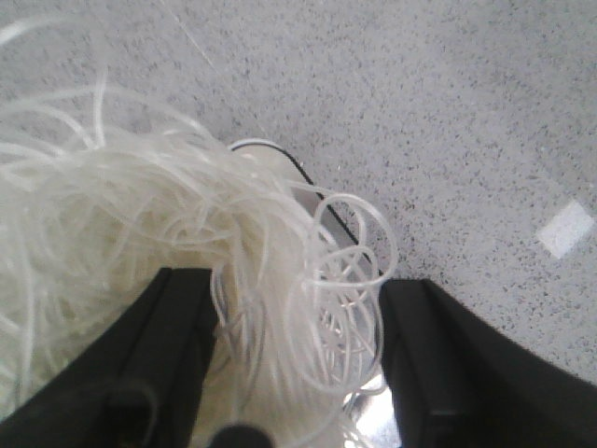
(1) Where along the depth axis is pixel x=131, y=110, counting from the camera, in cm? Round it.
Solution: About 24 cm.
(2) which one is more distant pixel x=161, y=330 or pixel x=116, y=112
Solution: Pixel x=116, y=112 is the more distant one.
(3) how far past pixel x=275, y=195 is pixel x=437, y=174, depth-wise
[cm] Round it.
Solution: About 13 cm.
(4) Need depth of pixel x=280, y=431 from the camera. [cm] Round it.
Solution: The camera is 12 cm from pixel x=280, y=431.
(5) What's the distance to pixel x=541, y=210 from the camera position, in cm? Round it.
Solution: Estimated at 27 cm.
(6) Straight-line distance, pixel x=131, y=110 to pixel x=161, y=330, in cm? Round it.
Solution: I get 18 cm.
